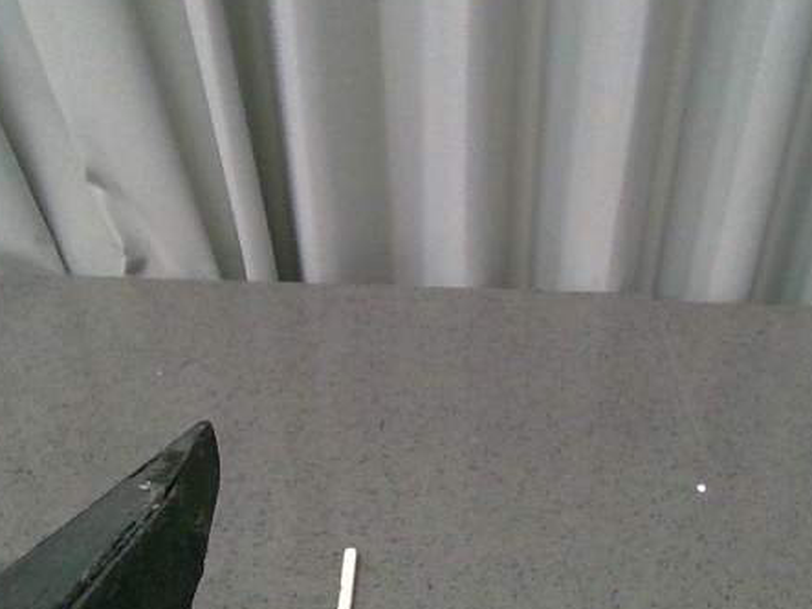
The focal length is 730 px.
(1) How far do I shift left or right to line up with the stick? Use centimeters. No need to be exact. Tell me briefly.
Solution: Around 6 centimeters to the left.
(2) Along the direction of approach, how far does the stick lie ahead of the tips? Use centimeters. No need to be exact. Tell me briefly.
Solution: Around 21 centimeters forward.
